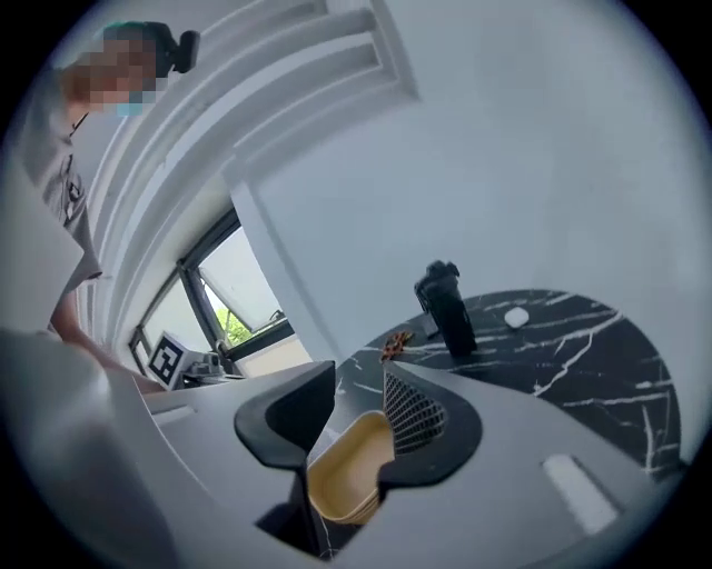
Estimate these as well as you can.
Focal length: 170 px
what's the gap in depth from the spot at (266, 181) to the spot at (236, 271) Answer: approx. 52.0 cm
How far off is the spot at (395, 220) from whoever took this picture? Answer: approx. 64.7 cm
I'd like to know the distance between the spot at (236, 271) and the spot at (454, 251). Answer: approx. 149.8 cm
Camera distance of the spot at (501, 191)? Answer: approx. 54.6 cm
